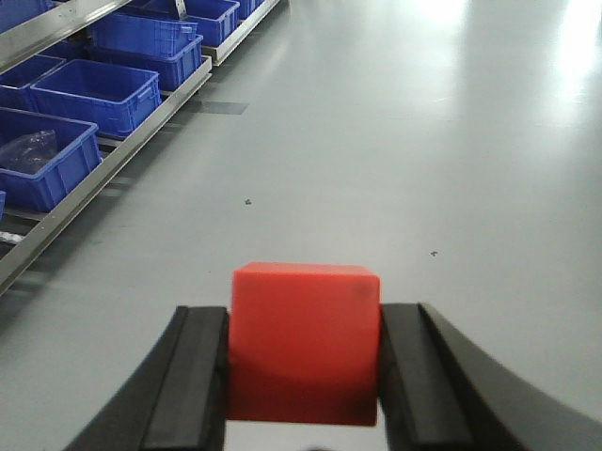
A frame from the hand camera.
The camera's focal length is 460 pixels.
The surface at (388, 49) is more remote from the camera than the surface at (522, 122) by 0.85 m.
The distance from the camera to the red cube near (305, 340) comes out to 0.11 m.
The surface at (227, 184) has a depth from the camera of 1.91 m.
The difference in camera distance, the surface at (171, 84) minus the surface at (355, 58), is -0.85 m.
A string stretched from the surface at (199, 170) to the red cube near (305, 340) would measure 1.94 m.
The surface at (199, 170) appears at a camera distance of 1.99 m.
